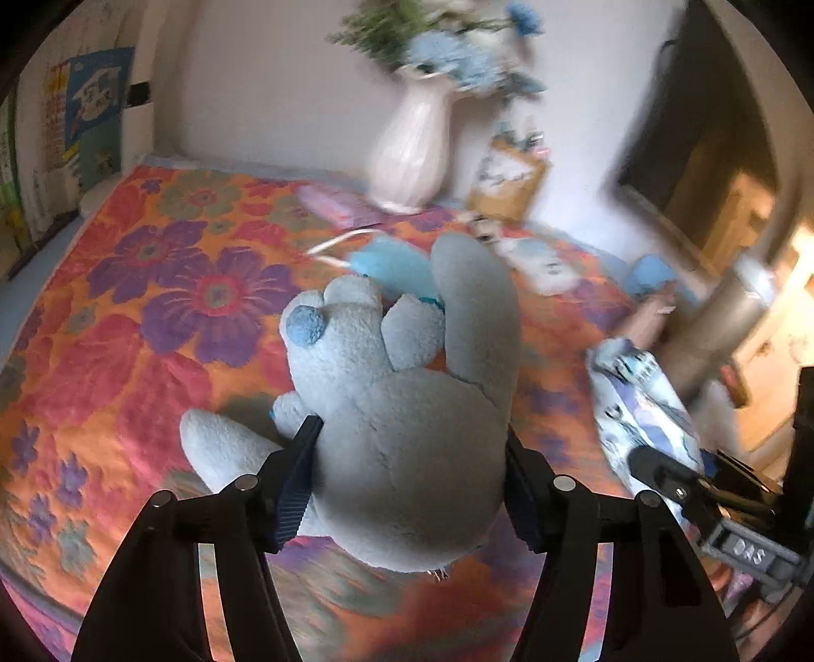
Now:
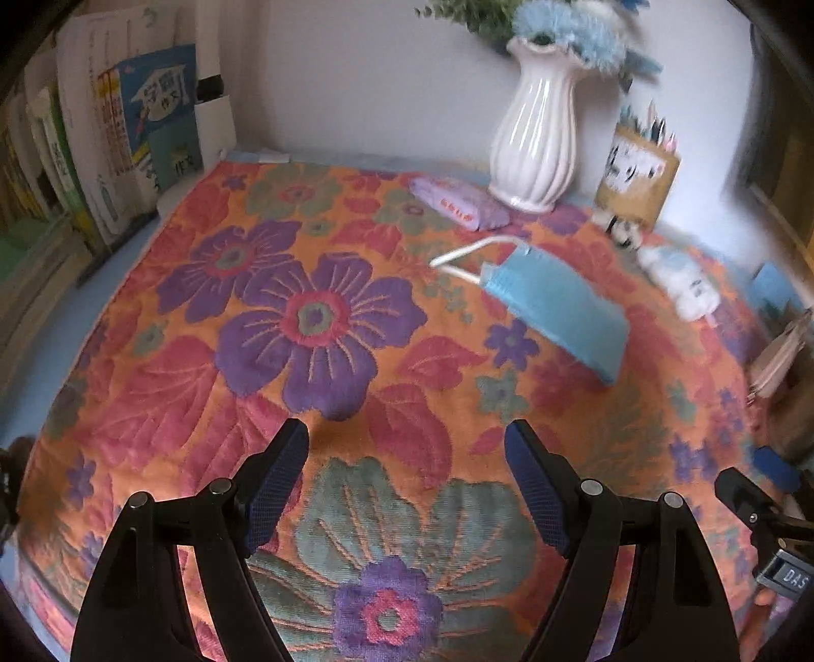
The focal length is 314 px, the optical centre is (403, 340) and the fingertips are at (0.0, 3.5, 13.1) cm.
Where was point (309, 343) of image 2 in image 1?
[214, 314]
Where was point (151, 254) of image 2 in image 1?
[79, 249]
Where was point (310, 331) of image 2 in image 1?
[215, 305]
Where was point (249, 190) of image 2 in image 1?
[163, 193]
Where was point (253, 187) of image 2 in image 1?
[167, 191]
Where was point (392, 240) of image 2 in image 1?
[281, 236]
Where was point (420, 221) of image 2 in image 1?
[304, 221]
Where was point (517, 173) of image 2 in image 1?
[393, 181]
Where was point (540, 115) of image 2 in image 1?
[418, 132]
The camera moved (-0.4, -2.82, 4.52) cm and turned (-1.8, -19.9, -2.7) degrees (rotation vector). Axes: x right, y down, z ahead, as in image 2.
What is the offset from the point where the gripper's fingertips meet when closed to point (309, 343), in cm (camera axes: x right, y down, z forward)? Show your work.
In image 1: (214, 314)
Lens distortion: too large to triangulate
Depth ≈ 15.6 cm
Right of the camera ≈ -4.9 cm
Down from the camera ≈ 0.2 cm
Offset = (right, down, depth) − fingertips = (-4.9, 0.2, 15.6) − (0.0, 3.5, 13.1) = (-4.9, -3.3, 2.5) cm
Between the fingers? no
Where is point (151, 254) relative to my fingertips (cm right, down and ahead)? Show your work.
In image 1: (79, 249)
Lens distortion: too large to triangulate
Depth ≈ 19.3 cm
Right of the camera ≈ -21.2 cm
Down from the camera ≈ -7.2 cm
Offset = (right, down, depth) − fingertips = (-21.2, -7.2, 19.3) − (0.0, 3.5, 13.1) = (-21.2, -10.7, 6.2) cm
Between the fingers? no
